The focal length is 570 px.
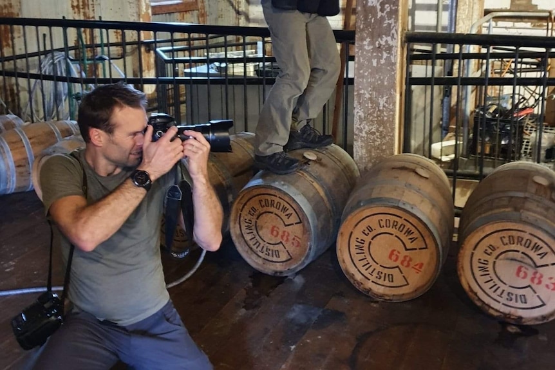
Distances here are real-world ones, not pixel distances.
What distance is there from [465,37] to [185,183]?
1896mm

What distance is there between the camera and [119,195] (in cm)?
172

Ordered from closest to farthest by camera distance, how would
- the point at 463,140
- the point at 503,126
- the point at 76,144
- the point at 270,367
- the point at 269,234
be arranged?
the point at 270,367 → the point at 269,234 → the point at 76,144 → the point at 503,126 → the point at 463,140

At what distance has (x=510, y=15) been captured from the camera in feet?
28.8

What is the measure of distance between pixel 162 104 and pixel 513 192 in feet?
19.3

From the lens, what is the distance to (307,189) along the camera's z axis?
2.78 m

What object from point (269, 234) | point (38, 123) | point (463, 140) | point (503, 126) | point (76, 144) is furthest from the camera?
point (463, 140)

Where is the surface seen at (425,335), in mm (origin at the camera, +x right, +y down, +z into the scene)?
(615, 624, 2381)

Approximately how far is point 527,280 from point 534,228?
229 mm

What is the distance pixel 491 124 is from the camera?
656 centimetres

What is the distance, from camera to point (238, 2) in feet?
36.2

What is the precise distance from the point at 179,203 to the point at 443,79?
2.55 meters

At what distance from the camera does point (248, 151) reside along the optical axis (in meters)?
3.44

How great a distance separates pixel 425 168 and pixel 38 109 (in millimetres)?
5693

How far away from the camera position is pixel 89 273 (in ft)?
6.08

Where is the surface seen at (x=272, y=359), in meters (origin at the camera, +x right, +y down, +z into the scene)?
(-0.02, 0.68, 2.23)

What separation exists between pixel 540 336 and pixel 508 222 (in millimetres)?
502

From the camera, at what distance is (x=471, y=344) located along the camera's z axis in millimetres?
2312

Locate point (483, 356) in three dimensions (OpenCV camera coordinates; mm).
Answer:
(799, 668, 2232)

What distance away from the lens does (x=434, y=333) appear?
2398 millimetres

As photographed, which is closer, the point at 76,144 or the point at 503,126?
the point at 76,144

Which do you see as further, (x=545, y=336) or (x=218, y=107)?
(x=218, y=107)

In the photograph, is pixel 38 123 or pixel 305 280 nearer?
pixel 305 280
